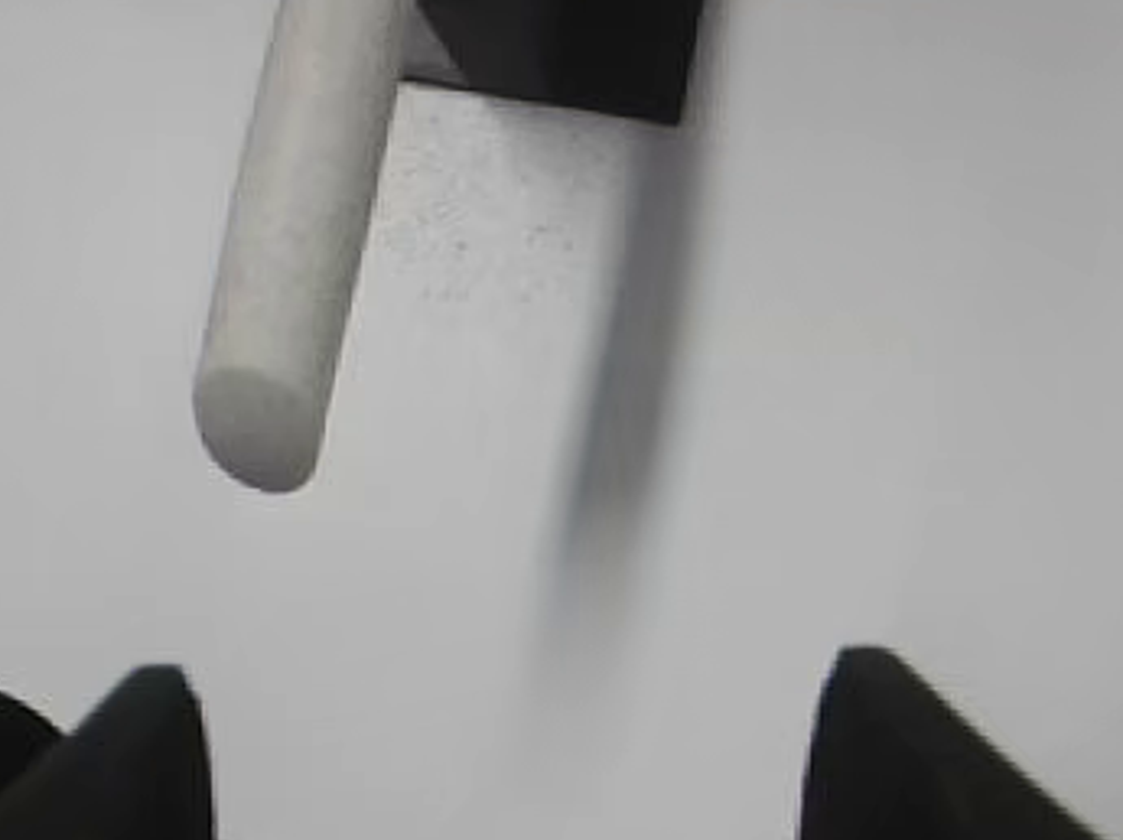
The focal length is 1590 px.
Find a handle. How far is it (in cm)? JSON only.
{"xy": [330, 79], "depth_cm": 21.9}
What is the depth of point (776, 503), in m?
0.352
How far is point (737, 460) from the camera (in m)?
0.354
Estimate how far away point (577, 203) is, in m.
0.361
